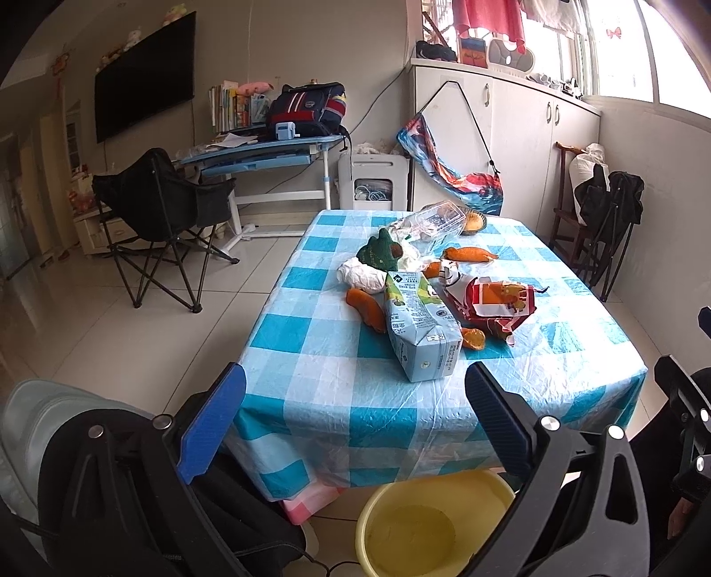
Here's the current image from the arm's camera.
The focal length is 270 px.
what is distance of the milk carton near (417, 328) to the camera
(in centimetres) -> I'd estimate 23.1 cm.
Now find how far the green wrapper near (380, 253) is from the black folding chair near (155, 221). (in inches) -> My estimate is 36.0 in.
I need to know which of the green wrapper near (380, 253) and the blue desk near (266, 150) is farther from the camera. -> The blue desk is further away.
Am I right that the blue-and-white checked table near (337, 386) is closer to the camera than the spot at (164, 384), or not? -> yes
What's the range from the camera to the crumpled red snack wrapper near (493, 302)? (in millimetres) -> Approximately 275 mm.
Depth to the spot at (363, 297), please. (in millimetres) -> Its depth is about 315 mm.
